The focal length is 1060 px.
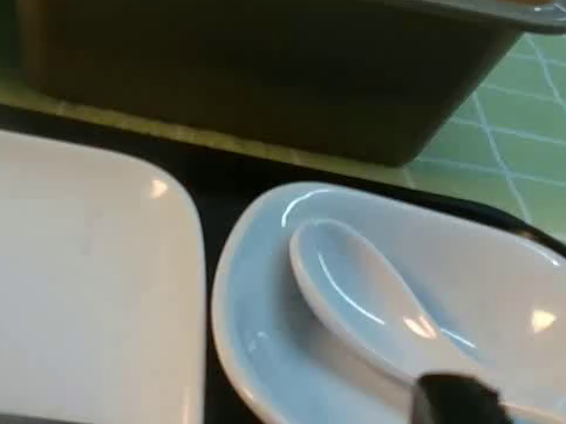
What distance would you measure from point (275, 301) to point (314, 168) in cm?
10.8

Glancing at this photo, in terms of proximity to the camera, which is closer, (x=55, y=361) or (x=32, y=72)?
(x=55, y=361)

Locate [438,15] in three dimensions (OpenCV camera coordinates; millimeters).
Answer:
(55, -70, 383)

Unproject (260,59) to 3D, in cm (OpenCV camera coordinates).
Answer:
(-0.8, -5.9, 40.5)

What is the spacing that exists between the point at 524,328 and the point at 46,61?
205 millimetres

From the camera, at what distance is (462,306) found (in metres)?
0.370

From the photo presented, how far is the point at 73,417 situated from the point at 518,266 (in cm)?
16.4

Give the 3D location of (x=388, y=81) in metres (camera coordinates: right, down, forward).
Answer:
(0.040, -0.050, 0.412)

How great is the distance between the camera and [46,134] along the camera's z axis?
39.0cm

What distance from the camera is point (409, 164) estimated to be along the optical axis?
45.5cm

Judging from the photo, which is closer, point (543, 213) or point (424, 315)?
point (424, 315)

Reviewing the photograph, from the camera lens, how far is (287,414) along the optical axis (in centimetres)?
29.9

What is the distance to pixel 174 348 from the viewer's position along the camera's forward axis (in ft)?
1.074

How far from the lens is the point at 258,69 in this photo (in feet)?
1.344

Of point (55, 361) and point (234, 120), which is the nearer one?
point (55, 361)

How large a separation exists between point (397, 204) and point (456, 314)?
42 mm

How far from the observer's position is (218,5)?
0.383 m

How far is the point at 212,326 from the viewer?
335mm

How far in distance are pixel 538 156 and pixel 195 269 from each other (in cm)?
20.4

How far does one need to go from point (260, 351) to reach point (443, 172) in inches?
6.40

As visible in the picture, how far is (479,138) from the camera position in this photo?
1.594 feet
